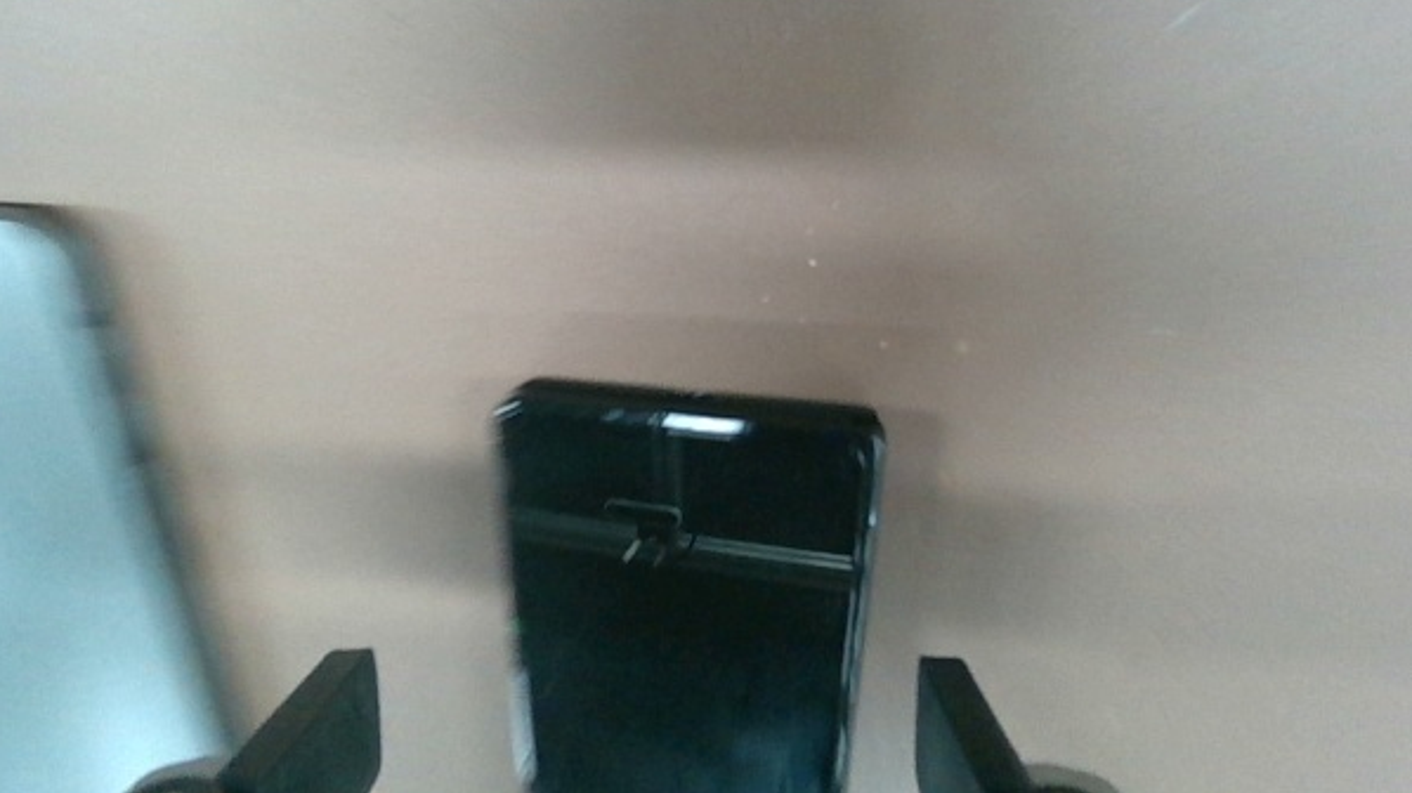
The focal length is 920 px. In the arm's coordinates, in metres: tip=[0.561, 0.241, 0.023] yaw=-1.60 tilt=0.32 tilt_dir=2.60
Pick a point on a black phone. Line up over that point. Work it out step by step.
Black phone: at (688, 652)
Going straight down, the gripper lands at: (672, 625)
Gap right in the image ~ 0.003 m
Gap up in the image ~ -0.007 m
Image right, in the arm's axes = (cos(yaw), sin(yaw)) = (cos(-1.60), sin(-1.60)) = (-0.029, -1.000)
Image up, in the arm's axes = (-sin(yaw), cos(yaw)) = (1.000, -0.029)
Move = gap right * image right + gap up * image up = 0.003 * (-0.029, -1.000) + (-0.007) * (1.000, -0.029) = (-0.007, -0.003) m
New position = tip + move = (0.561, 0.241) + (-0.007, -0.003) = (0.554, 0.238) m
Distance to move = sqrt((-0.007)**2 + (-0.003)**2) = 0.008 m
Lined up already (within 0.02 m)? 0.008 < 0.02, so yes
